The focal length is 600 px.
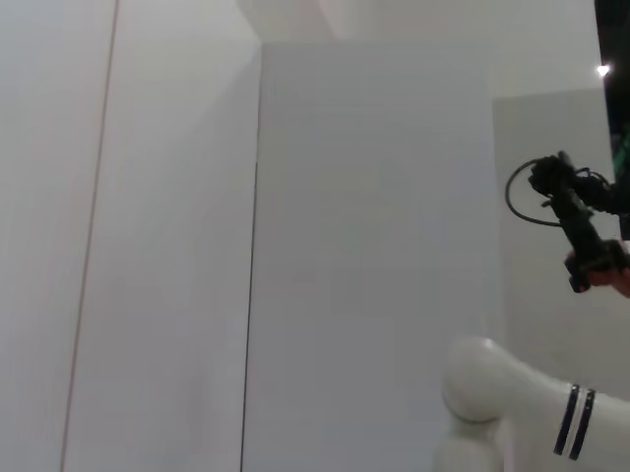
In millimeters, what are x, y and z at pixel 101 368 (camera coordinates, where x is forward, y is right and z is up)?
(609, -208, -130)

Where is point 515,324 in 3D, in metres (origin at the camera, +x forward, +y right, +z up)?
(1.857, 0.636, -0.264)

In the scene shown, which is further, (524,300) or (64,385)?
(524,300)

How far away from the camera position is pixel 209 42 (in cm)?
89.6

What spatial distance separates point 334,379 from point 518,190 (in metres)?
1.273

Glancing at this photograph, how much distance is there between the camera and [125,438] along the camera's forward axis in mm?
641

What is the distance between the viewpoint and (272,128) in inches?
41.37

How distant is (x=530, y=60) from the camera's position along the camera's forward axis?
2056mm

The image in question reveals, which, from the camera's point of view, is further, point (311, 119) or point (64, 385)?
point (311, 119)

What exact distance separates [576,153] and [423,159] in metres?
1.156

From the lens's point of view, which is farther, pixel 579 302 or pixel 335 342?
pixel 579 302

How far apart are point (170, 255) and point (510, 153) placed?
153.5 centimetres

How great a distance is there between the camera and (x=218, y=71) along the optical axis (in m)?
0.916

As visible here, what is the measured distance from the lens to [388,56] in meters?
1.045

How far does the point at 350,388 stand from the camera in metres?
0.915

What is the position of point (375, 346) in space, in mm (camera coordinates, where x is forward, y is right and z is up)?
(922, 103, -165)

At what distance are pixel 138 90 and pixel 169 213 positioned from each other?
0.498 feet

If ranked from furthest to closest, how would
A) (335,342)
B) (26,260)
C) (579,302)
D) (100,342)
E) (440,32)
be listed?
1. (440,32)
2. (579,302)
3. (335,342)
4. (100,342)
5. (26,260)

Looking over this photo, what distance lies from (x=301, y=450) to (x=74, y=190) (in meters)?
0.537

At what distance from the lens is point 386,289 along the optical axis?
940 millimetres

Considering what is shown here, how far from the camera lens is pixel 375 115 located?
3.345 ft

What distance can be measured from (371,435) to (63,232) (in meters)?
0.548

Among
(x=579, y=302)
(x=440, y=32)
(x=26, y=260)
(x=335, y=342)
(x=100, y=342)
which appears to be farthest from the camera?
(x=440, y=32)
